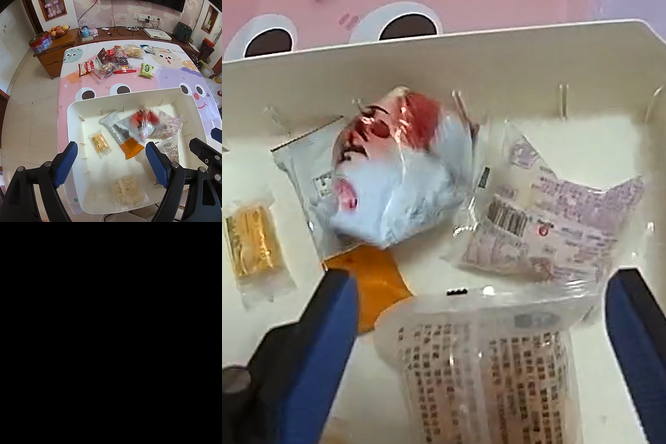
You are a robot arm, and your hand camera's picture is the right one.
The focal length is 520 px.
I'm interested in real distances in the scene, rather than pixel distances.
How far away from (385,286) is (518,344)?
0.085m

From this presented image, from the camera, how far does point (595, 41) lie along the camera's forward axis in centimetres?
22.8

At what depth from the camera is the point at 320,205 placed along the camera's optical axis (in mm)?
309

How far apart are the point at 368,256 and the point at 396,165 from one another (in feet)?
0.231

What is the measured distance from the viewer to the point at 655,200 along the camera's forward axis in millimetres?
274

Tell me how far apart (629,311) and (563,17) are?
0.874 ft

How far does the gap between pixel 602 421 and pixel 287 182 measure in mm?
238

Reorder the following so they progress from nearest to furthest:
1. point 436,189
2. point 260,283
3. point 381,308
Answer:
point 436,189 → point 381,308 → point 260,283

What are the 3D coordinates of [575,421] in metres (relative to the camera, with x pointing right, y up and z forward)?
(0.063, -0.101, 0.239)

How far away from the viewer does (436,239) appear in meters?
0.296

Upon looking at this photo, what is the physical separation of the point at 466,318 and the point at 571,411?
70mm

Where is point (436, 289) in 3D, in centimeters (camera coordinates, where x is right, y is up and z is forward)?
(-0.4, -3.8, 29.0)

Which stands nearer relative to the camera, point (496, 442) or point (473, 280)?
point (496, 442)

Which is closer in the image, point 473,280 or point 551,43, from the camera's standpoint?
point 551,43

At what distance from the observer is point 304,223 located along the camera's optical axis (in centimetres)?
31.6

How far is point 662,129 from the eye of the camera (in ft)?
0.889

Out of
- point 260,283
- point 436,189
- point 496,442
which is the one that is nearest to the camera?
point 496,442

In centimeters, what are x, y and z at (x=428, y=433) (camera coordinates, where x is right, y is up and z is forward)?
(-0.9, -10.1, 23.3)

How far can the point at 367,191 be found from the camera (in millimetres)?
237

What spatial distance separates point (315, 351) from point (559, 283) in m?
0.166

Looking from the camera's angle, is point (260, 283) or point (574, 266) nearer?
point (574, 266)

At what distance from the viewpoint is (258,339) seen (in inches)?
11.96

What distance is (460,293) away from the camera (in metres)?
0.263
